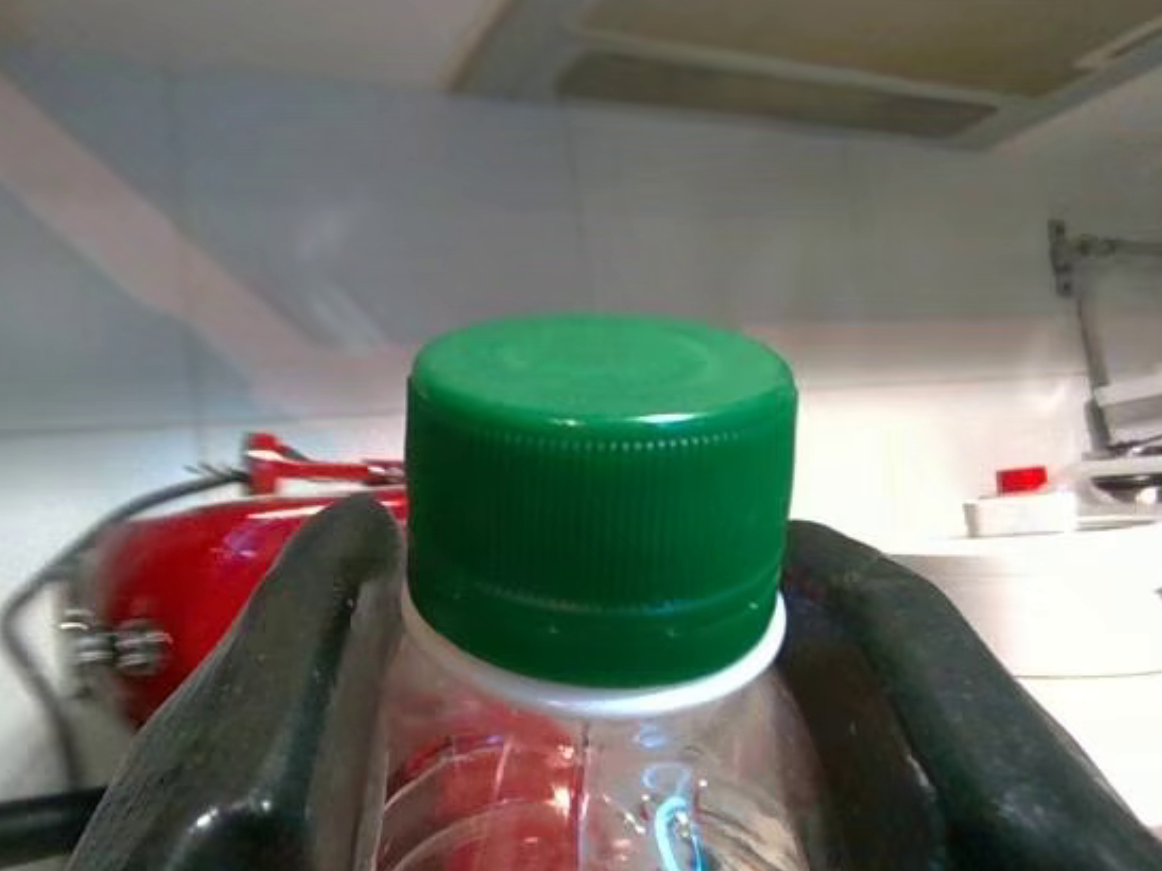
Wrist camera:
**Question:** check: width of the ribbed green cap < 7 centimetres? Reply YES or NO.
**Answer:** YES

